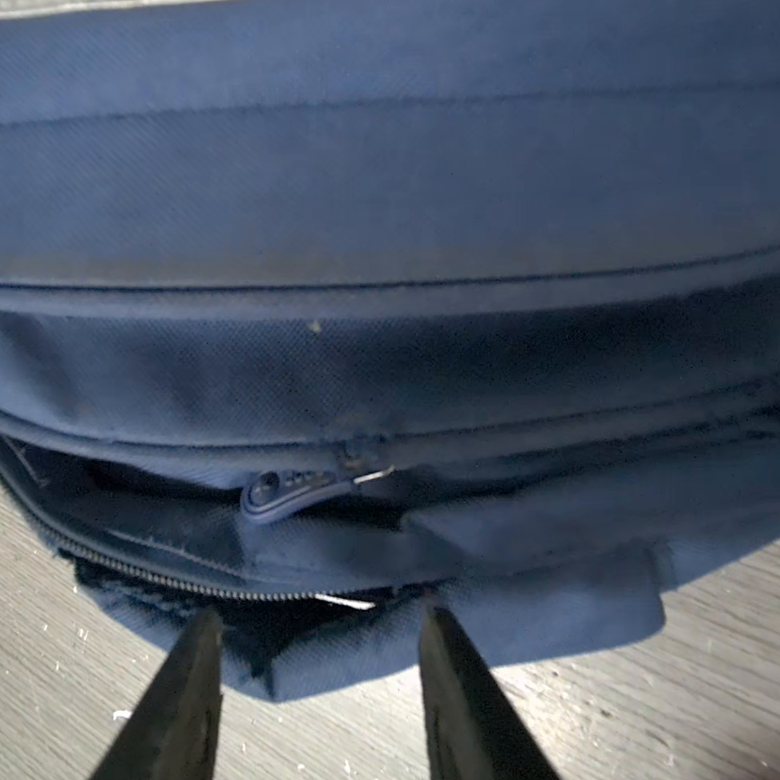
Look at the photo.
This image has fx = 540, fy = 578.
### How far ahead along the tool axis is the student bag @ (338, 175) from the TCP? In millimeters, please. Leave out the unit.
24

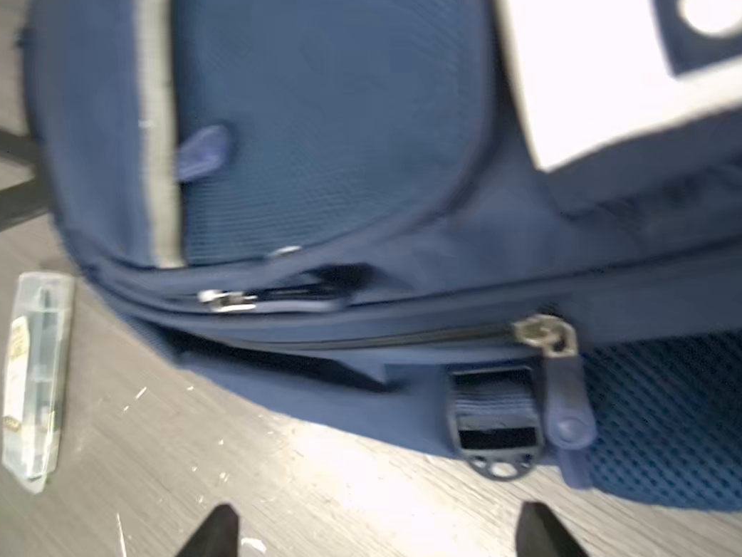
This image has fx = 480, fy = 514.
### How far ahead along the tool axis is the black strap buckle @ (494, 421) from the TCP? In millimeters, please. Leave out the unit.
49

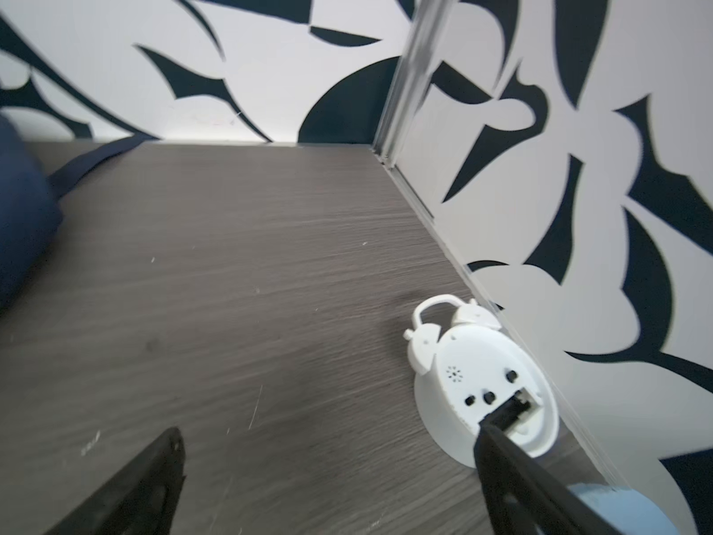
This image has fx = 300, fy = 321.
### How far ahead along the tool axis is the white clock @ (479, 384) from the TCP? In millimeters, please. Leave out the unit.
87

